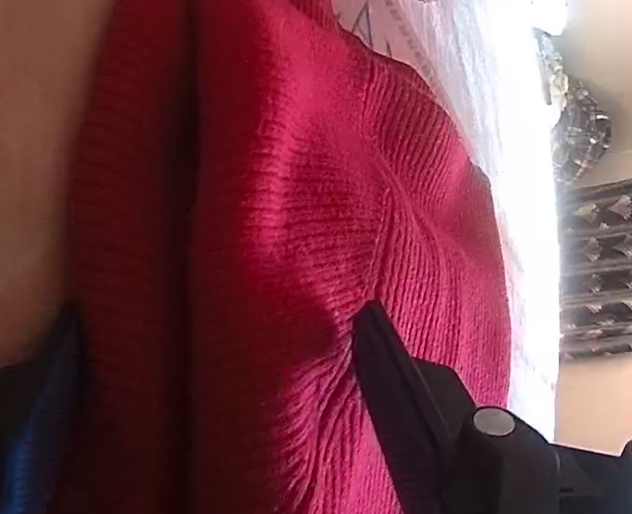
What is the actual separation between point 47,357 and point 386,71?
0.585ft

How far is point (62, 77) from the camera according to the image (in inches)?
4.28

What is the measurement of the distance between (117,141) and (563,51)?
2496 millimetres

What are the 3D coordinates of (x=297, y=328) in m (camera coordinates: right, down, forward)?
(-0.004, 0.015, 0.117)

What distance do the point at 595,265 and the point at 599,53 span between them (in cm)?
105.5

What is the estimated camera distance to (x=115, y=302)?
0.108 m

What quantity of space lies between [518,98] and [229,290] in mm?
921

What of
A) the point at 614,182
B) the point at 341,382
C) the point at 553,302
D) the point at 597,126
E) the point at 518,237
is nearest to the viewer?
the point at 341,382

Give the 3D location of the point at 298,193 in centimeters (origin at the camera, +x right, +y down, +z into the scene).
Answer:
(-0.4, -1.5, 13.2)

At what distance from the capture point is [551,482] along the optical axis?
0.074 metres

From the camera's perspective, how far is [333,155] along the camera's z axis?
0.501 ft

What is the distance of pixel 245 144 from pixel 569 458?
0.089 meters

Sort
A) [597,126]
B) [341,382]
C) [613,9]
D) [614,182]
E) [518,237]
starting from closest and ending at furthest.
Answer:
[341,382] < [518,237] < [613,9] < [597,126] < [614,182]

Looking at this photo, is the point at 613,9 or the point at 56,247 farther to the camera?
the point at 613,9

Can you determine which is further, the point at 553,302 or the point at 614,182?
the point at 614,182

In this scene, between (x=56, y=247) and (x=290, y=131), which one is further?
(x=290, y=131)

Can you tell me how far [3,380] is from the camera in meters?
0.085

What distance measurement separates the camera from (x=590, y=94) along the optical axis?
2.409m

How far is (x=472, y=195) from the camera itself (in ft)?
0.894

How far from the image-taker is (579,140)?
230.7 cm

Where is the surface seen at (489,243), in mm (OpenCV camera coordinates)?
(89, -5, 282)

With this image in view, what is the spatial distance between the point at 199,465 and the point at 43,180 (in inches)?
2.60

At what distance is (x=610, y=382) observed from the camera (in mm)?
2505
